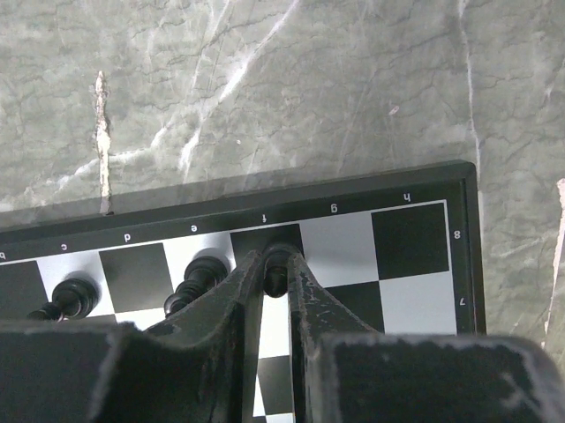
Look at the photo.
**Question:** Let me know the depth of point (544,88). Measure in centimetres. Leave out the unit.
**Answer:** 16.6

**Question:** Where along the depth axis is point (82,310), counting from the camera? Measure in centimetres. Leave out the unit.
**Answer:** 17.9

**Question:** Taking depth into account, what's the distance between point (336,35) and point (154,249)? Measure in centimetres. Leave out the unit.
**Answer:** 12.7

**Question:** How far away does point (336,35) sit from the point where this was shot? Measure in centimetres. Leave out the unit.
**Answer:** 16.9

